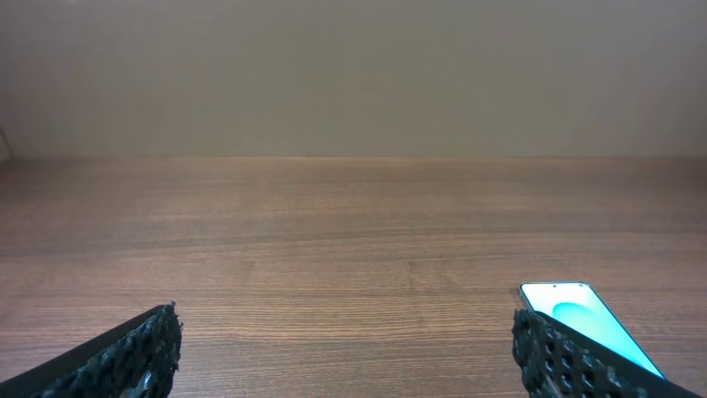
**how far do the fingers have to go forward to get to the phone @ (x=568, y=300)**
About 0.185 meters.

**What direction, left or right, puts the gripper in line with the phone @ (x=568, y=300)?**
Right.

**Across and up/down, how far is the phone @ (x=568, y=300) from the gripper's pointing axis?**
0.199 meters to the right, 0.156 meters down.

